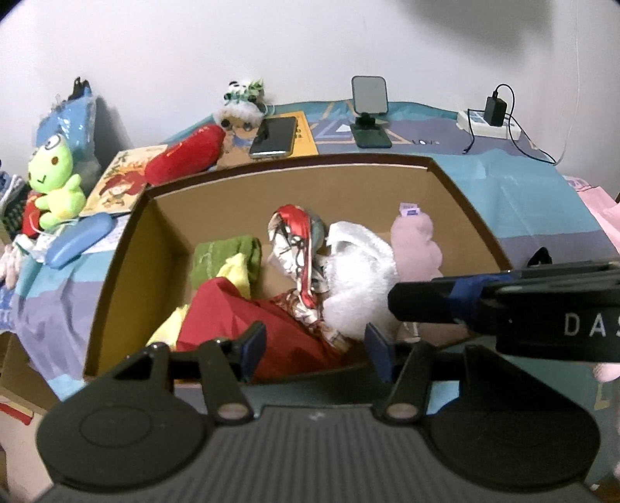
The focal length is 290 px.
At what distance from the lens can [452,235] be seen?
10.67 inches

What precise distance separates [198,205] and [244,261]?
0.285ft

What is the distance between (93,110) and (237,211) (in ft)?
1.669

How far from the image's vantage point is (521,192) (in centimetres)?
42.6

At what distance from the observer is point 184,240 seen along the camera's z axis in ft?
1.050

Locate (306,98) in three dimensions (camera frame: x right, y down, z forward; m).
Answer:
(-0.031, -0.362, 0.588)

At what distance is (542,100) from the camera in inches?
21.90

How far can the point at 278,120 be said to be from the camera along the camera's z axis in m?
0.570

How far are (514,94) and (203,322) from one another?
0.869 m

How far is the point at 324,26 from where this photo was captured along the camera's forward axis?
0.457 metres

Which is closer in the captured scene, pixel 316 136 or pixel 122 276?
pixel 122 276

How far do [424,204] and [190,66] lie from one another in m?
0.563

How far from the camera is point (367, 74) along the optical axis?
54.9 centimetres

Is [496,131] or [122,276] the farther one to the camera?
[496,131]

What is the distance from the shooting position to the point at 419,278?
223 millimetres

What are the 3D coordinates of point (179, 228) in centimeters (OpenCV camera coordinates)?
(-16.1, -3.3, 30.6)

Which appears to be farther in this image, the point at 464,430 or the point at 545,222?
the point at 545,222

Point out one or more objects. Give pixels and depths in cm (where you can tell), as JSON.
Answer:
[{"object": "patterned scarf", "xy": [298, 240], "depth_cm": 27.5}, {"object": "panda toy", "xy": [240, 105], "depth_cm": 51.4}, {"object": "green frog plush", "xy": [54, 174]}, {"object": "power strip", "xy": [484, 124], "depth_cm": 55.2}, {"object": "green towel", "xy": [221, 255]}, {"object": "pink plush", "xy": [415, 244], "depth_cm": 24.8}]
